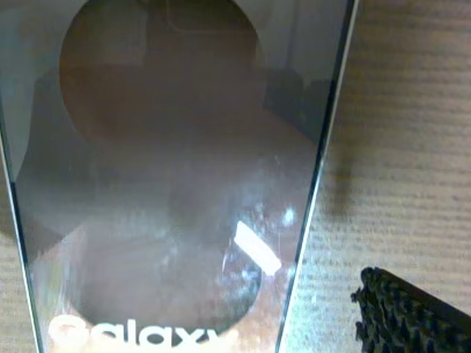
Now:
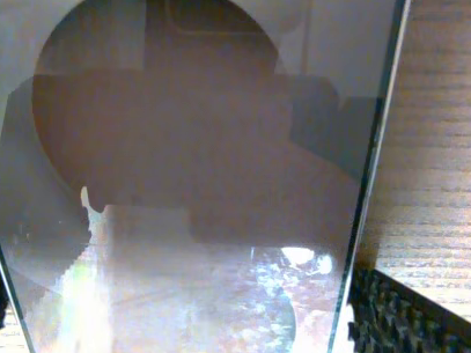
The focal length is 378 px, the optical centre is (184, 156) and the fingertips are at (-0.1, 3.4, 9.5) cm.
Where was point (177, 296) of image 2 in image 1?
[163, 242]
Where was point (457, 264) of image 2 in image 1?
[396, 231]
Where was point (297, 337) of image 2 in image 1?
[262, 285]
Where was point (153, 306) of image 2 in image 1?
[139, 251]
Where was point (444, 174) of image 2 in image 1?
[386, 151]
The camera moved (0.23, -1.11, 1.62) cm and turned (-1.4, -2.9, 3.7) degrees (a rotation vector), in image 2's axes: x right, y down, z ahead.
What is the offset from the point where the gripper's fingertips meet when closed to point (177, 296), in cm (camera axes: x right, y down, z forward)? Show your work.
In image 1: (163, 242)
Lens distortion: small
Corrected for the turn = (163, 242) rotated by (1.4, 2.9, -3.7) degrees = (187, 233)
Parallax in y = 233 - 296 = -63 px
Pixels from centre = 233 - 156 = 77 px
Depth = (focal length × move down - pixels from centre × move ahead) / parallax = (378 × (-1.11) - 77 × 1.62) / (-63) = (-419.58 - 124.74) / (-63) = -544.32 / (-63) = 8.6 cm
Right of the camera = (x - centre x) × depth / focal length = (177 - 184) × 8.6 / 378 = -0.2 cm
Down from the camera = (y - centre y) × depth / focal length = (296 - 156) × 8.6 / 378 = 3.2 cm
From the fingertips = (right, down, depth) - fingertips = (-0.2, 3.2, 8.6) - (-0.1, 3.4, 9.5) = (-0.1, -0.2, -0.9) cm
Between the fingers? yes
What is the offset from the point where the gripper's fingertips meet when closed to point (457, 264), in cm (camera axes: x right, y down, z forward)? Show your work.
In image 1: (396, 231)
Lens distortion: small
Corrected for the turn = (396, 231) rotated by (1.4, 2.9, -3.7) degrees = (425, 209)
Parallax in y = 209 - 264 = -55 px
Pixels from centre = 209 - 156 = 53 px
Depth = (focal length × move down - pixels from centre × move ahead) / parallax = (378 × (-1.11) - 53 × 1.62) / (-55) = (-419.58 - 85.86) / (-55) = -505.44 / (-55) = 9.2 cm
Right of the camera = (x - centre x) × depth / focal length = (457 - 184) × 9.2 / 378 = 6.6 cm
Down from the camera = (y - centre y) × depth / focal length = (264 - 156) × 9.2 / 378 = 2.6 cm
From the fingertips = (right, down, depth) - fingertips = (6.6, 2.6, 9.2) - (-0.1, 3.4, 9.5) = (6.7, -0.8, -0.3) cm
Between the fingers? no
